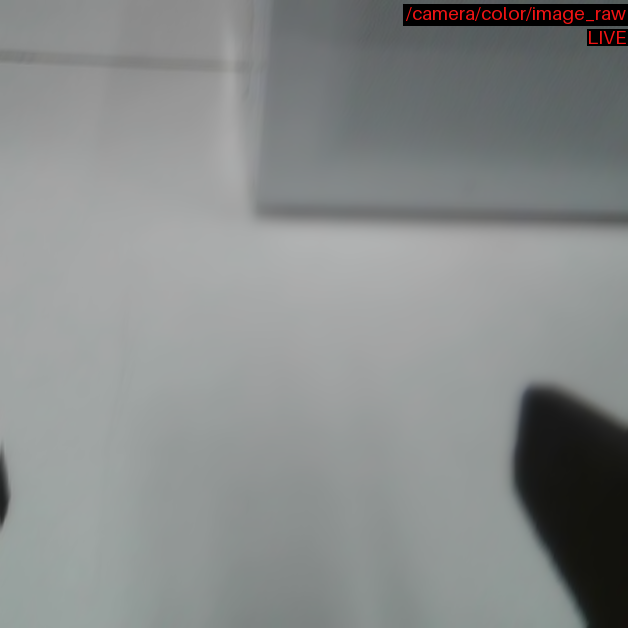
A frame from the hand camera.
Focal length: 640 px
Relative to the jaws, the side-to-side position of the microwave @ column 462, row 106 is fifteen centimetres right.
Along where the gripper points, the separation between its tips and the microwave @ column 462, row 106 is thirty-nine centimetres.
